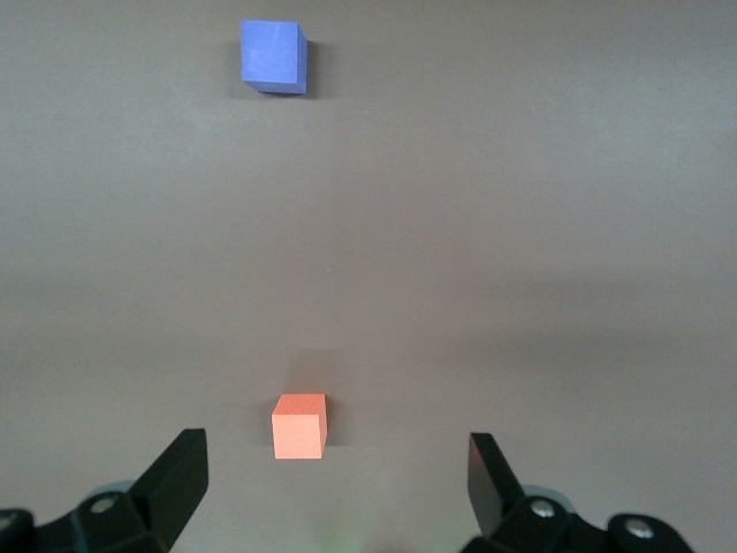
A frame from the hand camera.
[INFO] the blue block up/down from approach axis (gripper frame): up: 267 mm
[INFO] left or right from the fingertips to the blue block: left
[INFO] the blue block offset from fingertips along pointing direction: 335 mm
